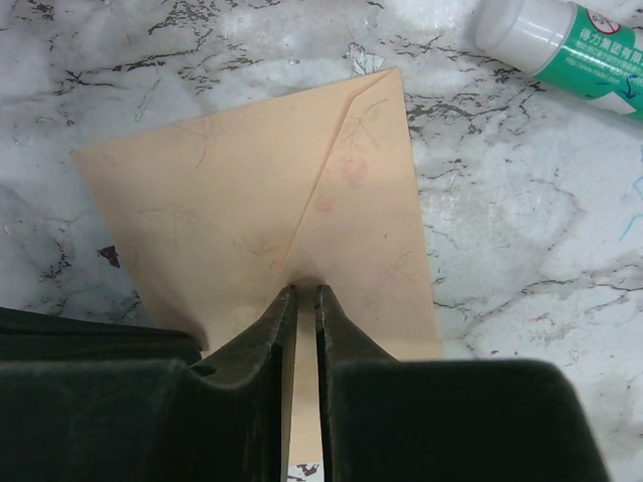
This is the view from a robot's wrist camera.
Q: Which is closer to the hand's fingertips, the envelope @ x=231, y=206 or the green glue stick @ x=564, y=44? Tell me briefly.
A: The envelope is the nearer one.
